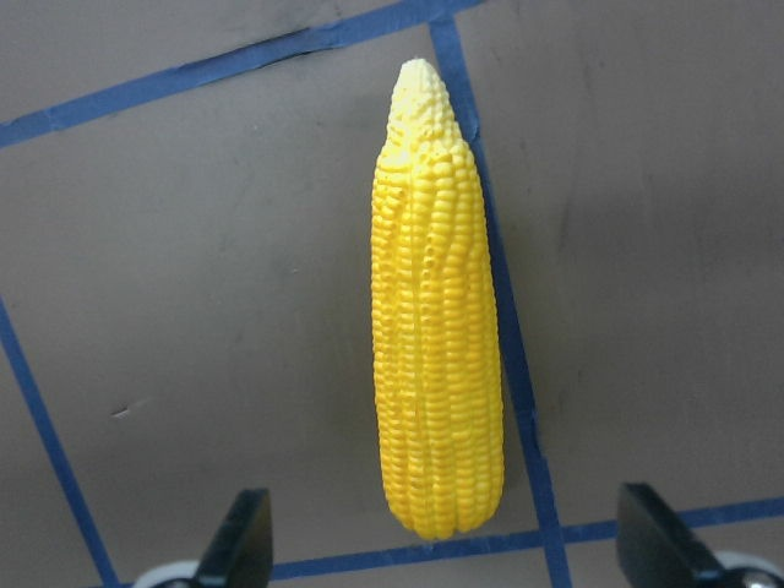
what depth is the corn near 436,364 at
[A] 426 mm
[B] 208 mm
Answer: [B]
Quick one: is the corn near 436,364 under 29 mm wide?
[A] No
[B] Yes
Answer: [A]
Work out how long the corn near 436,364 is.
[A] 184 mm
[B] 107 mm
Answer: [A]
